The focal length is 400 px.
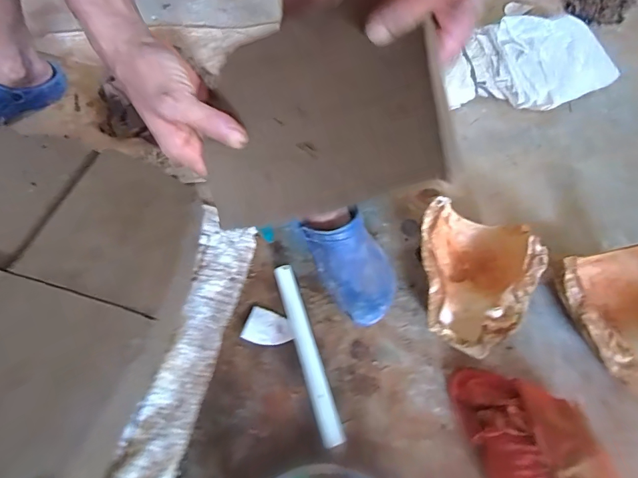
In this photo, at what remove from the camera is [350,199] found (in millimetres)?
303

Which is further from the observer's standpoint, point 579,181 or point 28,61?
point 579,181

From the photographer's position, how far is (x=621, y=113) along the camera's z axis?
935mm

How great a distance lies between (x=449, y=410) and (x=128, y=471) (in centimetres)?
44.1

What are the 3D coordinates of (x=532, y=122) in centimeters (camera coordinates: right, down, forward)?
(48.0, -26.5, 89.2)

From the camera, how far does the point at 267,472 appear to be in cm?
54.6

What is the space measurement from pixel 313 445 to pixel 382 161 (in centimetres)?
44.8

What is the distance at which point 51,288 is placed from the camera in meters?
0.47

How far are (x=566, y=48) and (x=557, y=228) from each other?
457 mm

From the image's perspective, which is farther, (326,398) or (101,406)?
(326,398)

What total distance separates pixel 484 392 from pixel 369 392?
163 millimetres

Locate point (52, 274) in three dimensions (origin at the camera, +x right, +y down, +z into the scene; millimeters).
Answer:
(-313, 40, 473)

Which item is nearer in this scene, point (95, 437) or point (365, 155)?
point (365, 155)

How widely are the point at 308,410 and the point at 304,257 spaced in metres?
0.24

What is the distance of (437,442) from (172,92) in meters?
0.56

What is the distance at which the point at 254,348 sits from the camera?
24.47 inches

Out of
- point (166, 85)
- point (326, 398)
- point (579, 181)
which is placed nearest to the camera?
point (166, 85)

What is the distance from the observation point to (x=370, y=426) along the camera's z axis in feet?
1.94

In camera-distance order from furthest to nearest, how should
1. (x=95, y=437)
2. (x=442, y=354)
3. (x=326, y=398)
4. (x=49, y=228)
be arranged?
(x=442, y=354)
(x=326, y=398)
(x=49, y=228)
(x=95, y=437)

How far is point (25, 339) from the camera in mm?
438

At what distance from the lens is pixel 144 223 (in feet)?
1.67

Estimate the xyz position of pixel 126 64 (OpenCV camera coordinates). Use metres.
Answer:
(-0.149, -0.136, 0.300)

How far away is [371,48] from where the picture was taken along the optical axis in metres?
0.29
